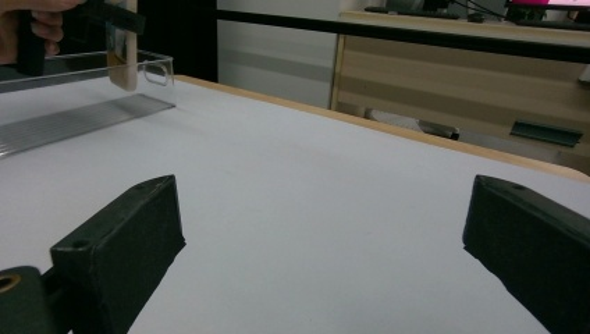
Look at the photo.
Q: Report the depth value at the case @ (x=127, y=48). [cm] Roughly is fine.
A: 40 centimeters.
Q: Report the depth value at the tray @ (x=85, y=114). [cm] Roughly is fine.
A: 40 centimeters.
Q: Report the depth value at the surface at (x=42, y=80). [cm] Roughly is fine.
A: 33 centimeters.
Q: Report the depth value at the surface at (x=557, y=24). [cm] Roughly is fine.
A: 118 centimeters.
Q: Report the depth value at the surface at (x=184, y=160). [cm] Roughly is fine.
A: 33 centimeters.
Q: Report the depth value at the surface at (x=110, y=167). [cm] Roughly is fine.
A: 31 centimeters.
